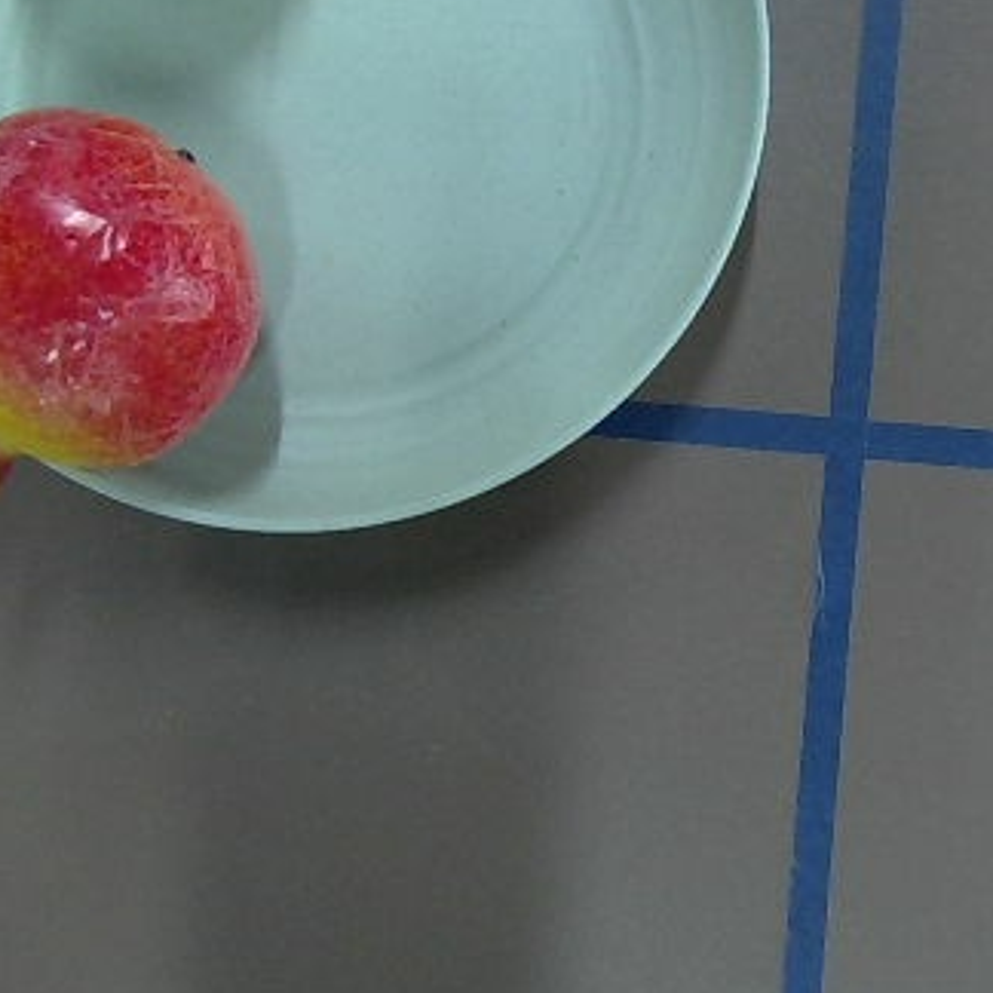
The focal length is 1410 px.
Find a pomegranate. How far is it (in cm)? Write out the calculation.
Pixel: (75, 292)
Edge pixels: (6, 116), (98, 463)
Span in pixels = √((98 − 6)² + (463 − 116)²) = 359 px
True span ≈ 7.7 cm
Distance from the camera = focal length × true span ÷ span in pixels = 1410 × 7.7 ÷ 359 = 30.2 cm
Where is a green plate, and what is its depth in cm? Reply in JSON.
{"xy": [470, 78], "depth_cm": 37.3}
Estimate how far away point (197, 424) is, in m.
0.330
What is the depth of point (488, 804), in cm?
36.8
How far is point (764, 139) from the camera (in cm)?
37.8
